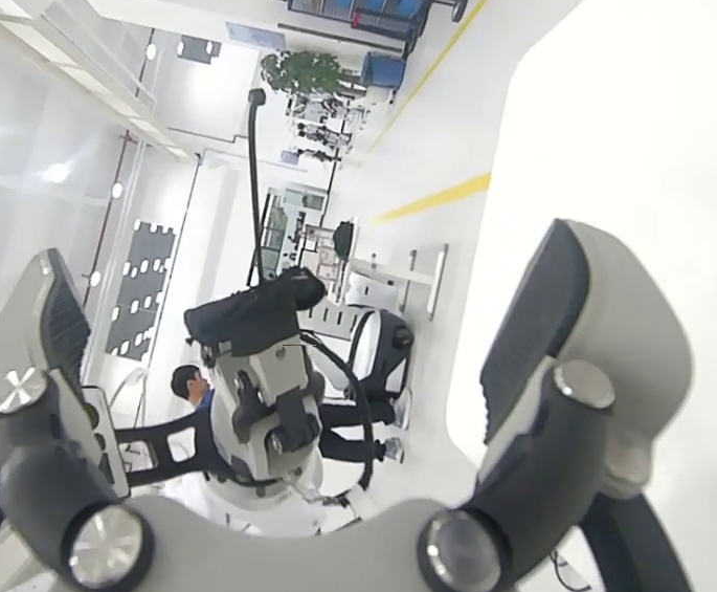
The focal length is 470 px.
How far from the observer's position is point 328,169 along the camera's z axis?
7255mm

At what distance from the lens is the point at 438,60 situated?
400.7 cm

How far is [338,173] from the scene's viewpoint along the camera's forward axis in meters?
7.204

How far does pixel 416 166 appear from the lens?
4210 mm

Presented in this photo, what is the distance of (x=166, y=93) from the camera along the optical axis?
6.858 m

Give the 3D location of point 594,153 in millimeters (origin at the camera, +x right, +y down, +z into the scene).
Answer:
(239, -153, 503)

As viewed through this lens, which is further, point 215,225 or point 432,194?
point 215,225

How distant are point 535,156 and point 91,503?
653mm

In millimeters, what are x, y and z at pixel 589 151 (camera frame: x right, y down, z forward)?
(240, -158, 514)

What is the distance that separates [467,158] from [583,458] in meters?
3.113

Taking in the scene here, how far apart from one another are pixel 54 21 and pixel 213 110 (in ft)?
9.322

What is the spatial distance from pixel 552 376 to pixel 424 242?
3.537m

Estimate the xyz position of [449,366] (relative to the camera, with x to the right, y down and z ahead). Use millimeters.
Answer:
(464, 344, 2722)

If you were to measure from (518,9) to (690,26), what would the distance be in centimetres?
264.6

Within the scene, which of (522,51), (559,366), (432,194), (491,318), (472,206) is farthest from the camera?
(432,194)

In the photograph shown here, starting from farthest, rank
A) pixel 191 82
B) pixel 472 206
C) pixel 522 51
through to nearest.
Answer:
pixel 191 82 > pixel 472 206 > pixel 522 51

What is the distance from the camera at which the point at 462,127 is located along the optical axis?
3151 millimetres

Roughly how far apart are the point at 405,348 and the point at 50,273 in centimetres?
316.6

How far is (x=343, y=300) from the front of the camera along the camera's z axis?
3.585 metres

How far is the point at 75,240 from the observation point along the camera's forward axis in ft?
20.739

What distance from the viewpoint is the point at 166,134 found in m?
6.771

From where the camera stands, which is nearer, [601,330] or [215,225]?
[601,330]
